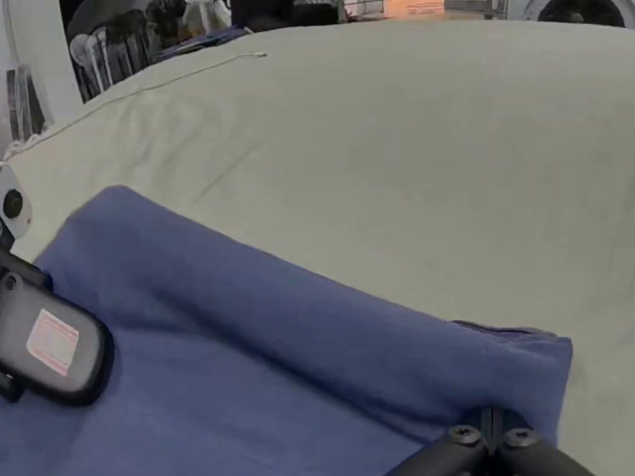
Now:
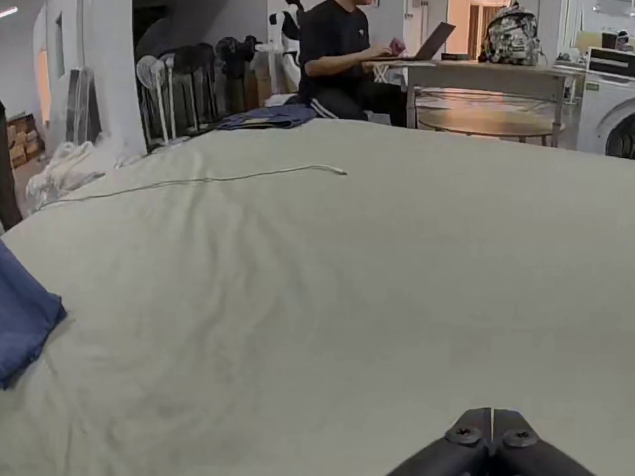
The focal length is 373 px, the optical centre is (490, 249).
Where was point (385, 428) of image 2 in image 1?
[262, 174]
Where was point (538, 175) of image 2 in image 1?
[449, 31]
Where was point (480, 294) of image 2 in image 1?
[368, 90]
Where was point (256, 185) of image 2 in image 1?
[185, 81]
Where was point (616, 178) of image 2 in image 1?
[528, 28]
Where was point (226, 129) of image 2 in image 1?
[160, 61]
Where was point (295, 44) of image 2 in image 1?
out of view
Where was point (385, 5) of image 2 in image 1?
out of view
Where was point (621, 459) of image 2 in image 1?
[483, 166]
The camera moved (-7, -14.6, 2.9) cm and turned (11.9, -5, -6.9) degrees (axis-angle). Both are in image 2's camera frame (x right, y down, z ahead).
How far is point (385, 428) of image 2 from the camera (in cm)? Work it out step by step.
Same point in image 1: (262, 174)
Lens distortion: too large to triangulate
Depth by eye ≈ 23.4 cm
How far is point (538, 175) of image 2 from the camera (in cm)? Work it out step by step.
Same point in image 1: (449, 31)
Lens distortion: too large to triangulate
Depth by eye ≈ 69.3 cm
